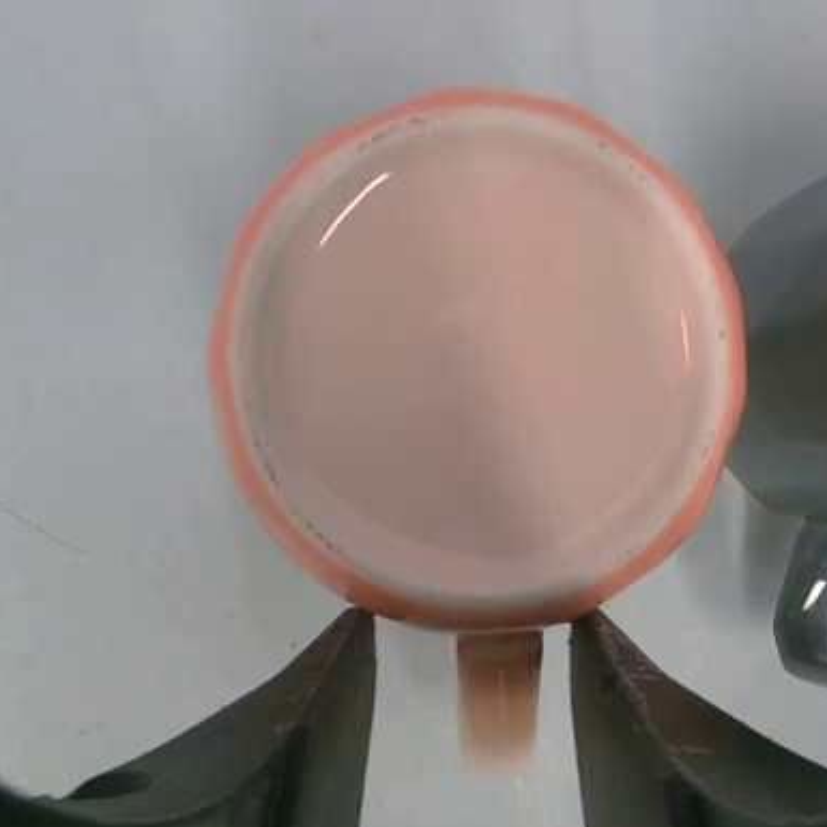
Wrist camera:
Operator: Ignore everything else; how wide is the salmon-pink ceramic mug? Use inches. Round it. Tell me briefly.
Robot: 3 in wide.
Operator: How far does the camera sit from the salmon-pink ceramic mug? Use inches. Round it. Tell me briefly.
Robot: Estimated at 5 in.
